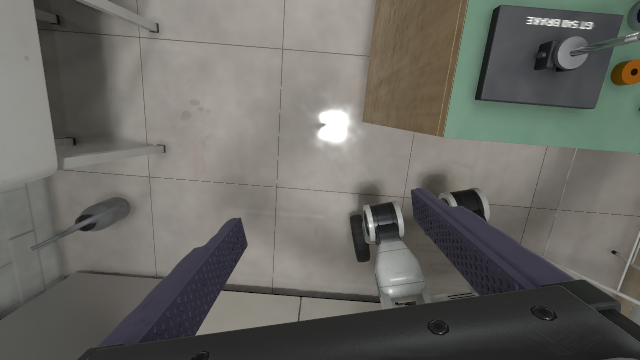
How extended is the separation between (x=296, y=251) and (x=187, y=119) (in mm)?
798

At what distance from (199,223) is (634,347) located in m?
1.437

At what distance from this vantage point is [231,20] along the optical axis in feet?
3.637

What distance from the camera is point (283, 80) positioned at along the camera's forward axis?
1.160 metres

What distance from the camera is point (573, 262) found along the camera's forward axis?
52.68 inches

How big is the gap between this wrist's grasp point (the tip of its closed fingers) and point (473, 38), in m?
0.320

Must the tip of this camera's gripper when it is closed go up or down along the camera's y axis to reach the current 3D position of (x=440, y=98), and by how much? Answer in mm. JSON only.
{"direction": "up", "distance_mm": 149}

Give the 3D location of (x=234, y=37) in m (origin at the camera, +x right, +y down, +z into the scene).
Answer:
(-0.355, -0.592, 1.123)

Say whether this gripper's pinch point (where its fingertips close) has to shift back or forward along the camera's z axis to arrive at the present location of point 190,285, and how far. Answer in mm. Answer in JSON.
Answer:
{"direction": "back", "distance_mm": 79}

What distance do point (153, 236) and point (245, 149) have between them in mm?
653

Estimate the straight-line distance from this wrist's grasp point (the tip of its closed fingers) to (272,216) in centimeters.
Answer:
113.5

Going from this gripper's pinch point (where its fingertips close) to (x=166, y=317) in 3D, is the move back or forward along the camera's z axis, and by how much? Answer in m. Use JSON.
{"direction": "back", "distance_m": 0.098}

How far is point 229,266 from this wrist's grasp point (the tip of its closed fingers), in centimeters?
7.6

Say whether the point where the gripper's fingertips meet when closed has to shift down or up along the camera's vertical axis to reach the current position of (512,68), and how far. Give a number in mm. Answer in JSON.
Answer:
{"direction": "up", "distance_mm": 169}

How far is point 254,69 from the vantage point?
1152 millimetres

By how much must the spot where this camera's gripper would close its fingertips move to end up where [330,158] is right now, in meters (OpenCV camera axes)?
(0.043, -0.127, 1.030)

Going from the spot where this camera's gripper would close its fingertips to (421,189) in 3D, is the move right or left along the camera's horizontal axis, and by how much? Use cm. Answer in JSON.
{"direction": "right", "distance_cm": 6.7}

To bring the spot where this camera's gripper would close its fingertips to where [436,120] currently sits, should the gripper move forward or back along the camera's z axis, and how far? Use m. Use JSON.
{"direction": "forward", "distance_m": 0.201}

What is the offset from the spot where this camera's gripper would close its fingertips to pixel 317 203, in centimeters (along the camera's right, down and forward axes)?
(-1.7, 8.3, 108.1)

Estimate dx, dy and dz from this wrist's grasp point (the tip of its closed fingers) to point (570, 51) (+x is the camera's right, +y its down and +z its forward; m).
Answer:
(0.277, -0.174, 0.098)
